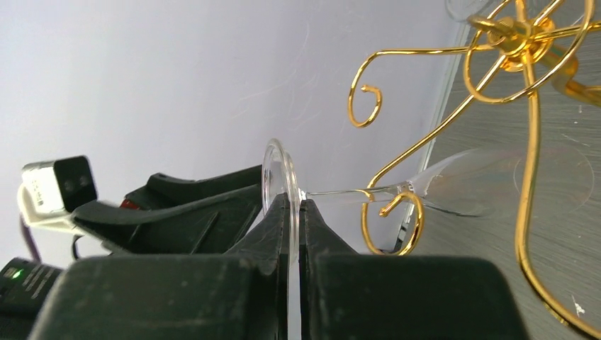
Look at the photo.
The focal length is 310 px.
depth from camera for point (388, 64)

Around 65.9 centimetres

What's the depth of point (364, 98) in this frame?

Around 66.0 centimetres

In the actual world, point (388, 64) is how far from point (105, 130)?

Around 56.5 centimetres

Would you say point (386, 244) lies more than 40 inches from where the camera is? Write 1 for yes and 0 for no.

0

